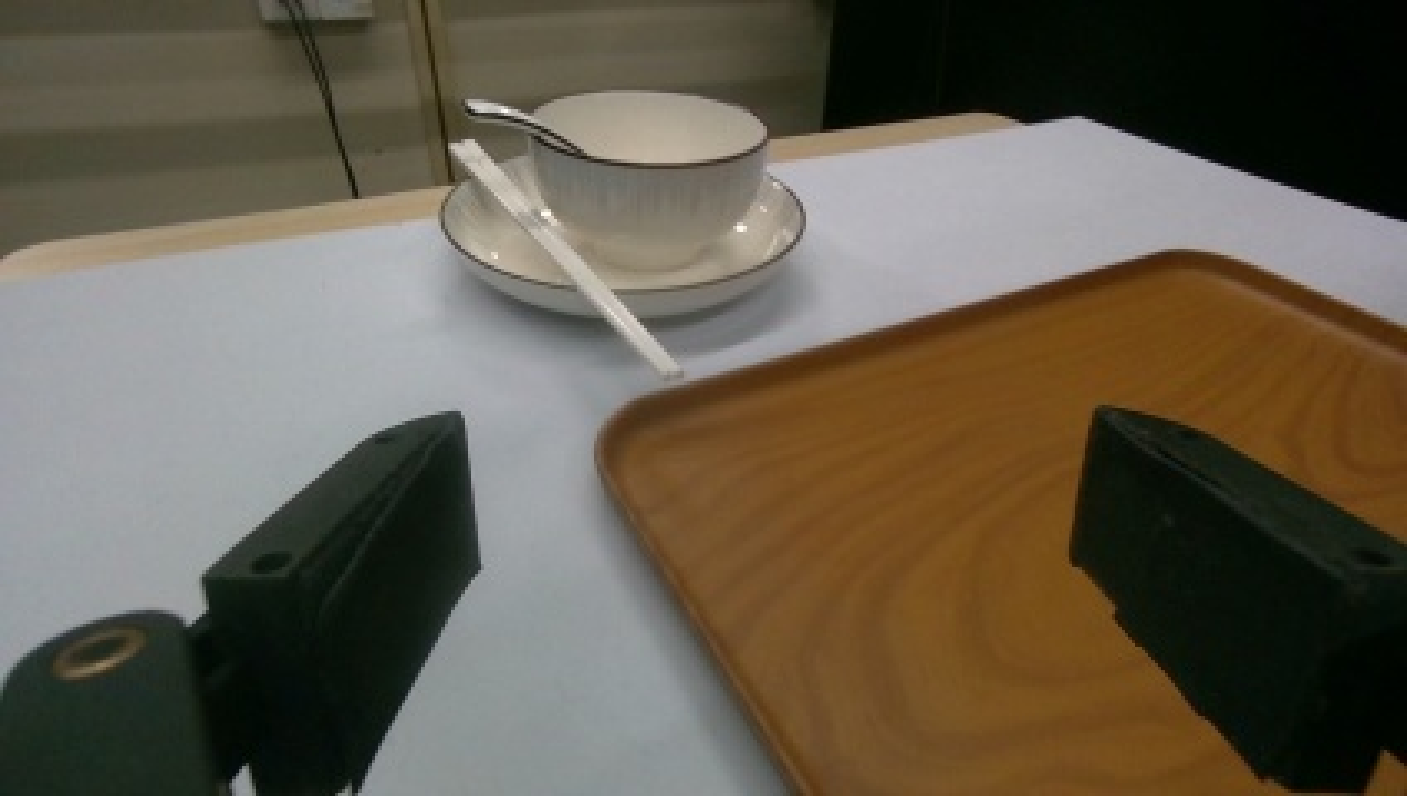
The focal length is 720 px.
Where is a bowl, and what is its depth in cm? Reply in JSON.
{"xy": [652, 194], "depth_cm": 30.1}
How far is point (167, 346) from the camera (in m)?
0.30
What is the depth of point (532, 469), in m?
0.25
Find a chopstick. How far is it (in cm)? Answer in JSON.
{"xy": [559, 250], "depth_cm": 31.0}
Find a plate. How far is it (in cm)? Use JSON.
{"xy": [529, 283], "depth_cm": 29.9}
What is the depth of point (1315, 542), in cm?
6.3
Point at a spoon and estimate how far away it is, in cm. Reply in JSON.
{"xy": [486, 111], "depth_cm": 29.3}
